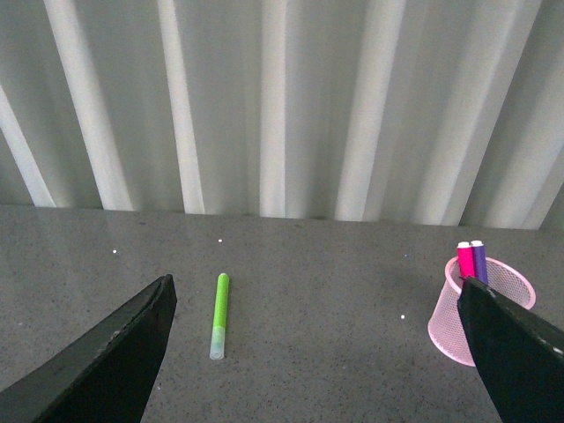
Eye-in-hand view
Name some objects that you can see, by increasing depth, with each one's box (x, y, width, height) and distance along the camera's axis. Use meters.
purple marker: [471, 241, 18, 44], 0.375 m
pink marker: [457, 241, 19, 37], 0.380 m
green marker: [210, 273, 19, 87], 0.406 m

